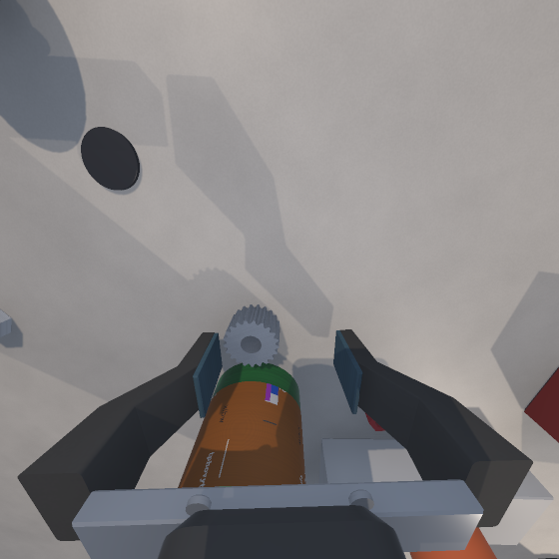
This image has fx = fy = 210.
If you compare the gear and the coin, the one nearest the gripper jaws is the gear.
If you compare pixel [1, 364] and pixel [31, 507], the one nearest the gripper jaws is pixel [1, 364].
To grasp pixel [391, 366], the jaws have to slide right.
In the wrist view, the vertical jog that puts the tool tip in line with pixel [391, 366] is 20 mm down.
